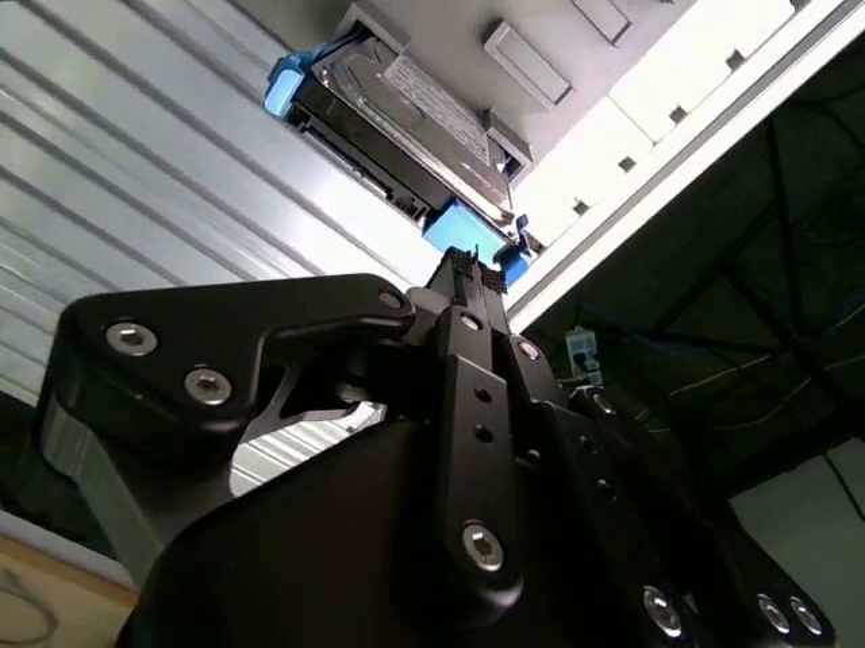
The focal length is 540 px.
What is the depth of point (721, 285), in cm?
124.4
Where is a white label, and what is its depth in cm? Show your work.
Location: (407, 77)
Edges: (392, 64), (488, 147)
Apparent size = sqrt((488 - 392)^2 + (147 - 64)^2) = 127 px
Actual size ≈ 6.2 cm
Distance = focal length * actual size / apparent size = 540 * 6.2 / 127 = 26.4 cm
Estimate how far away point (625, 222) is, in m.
0.364
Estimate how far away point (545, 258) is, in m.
0.382
